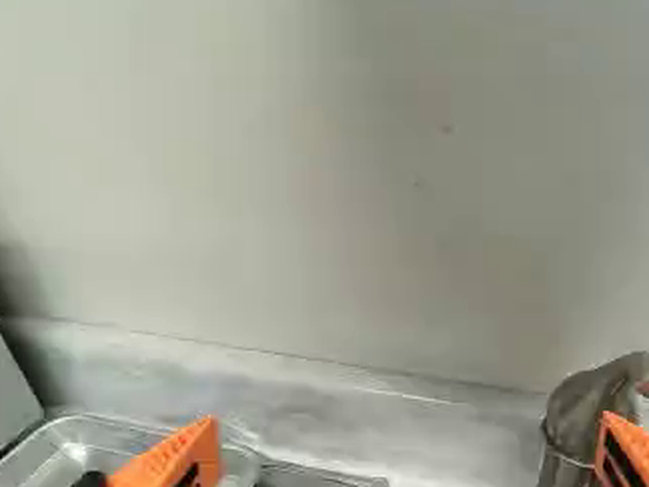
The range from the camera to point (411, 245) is 34.7 centimeters.
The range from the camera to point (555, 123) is 28.0 centimeters.
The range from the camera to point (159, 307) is 46.7 centimeters.
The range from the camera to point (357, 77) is 31.6 centimeters.
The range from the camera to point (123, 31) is 36.6 centimeters.
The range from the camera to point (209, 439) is 17.5 centimeters.
